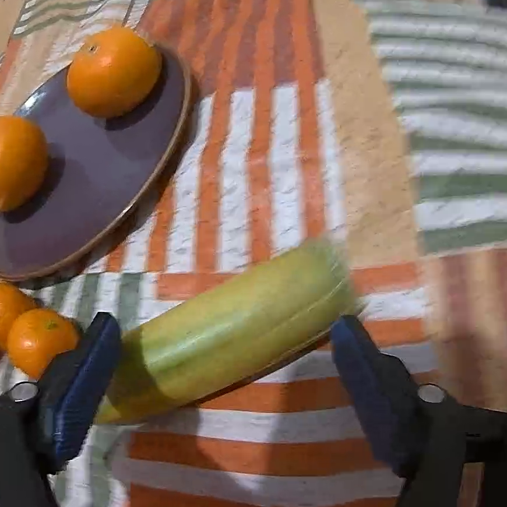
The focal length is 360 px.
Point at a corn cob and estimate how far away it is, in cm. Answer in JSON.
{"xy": [254, 323], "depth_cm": 11.1}
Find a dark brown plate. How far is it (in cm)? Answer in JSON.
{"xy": [105, 165], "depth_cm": 20.6}
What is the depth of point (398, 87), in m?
0.169
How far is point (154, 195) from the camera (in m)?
0.179
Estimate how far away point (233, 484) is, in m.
0.103
